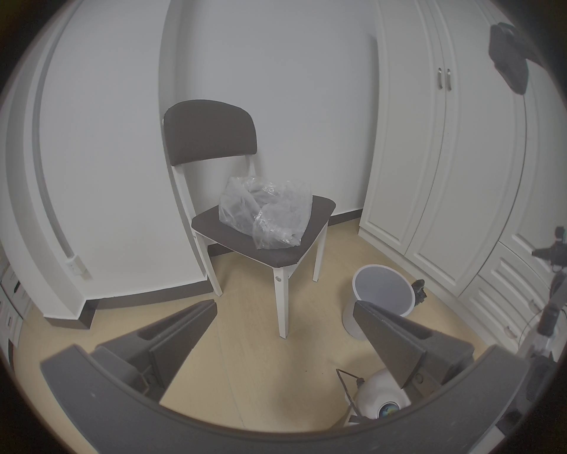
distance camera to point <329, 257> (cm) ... 92.9
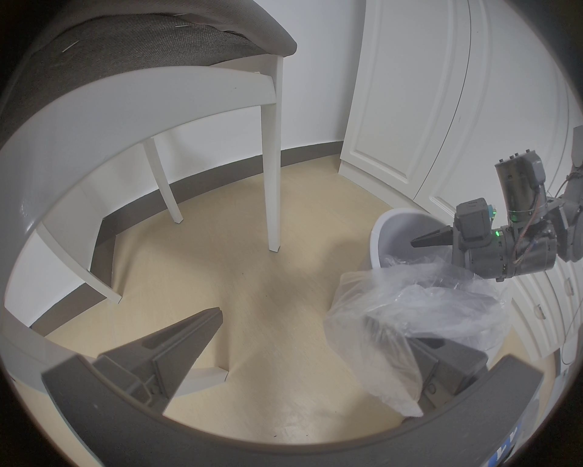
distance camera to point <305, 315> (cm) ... 32.8
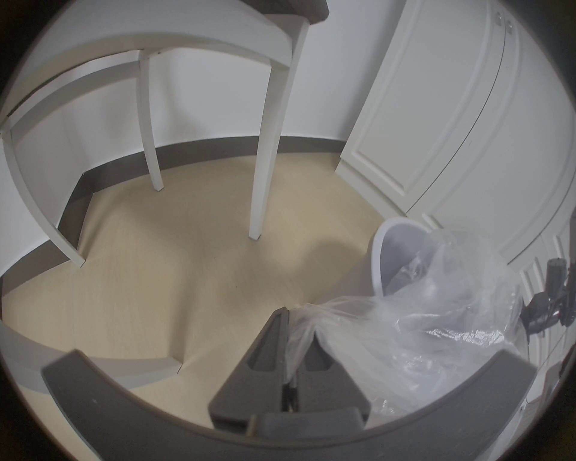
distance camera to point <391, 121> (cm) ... 43.6
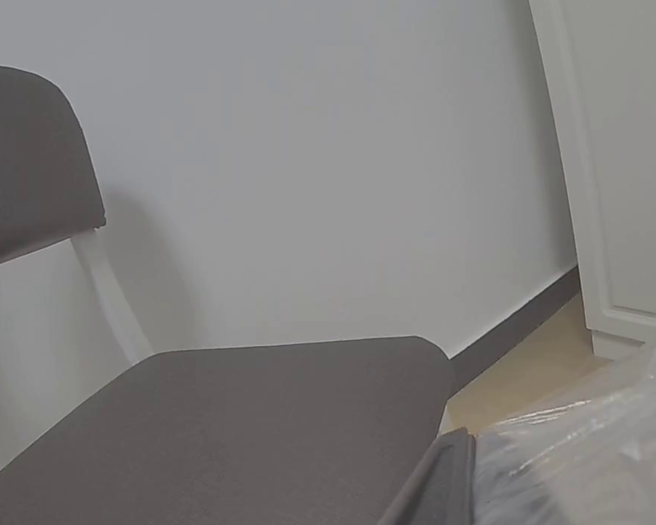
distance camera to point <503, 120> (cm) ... 79.8
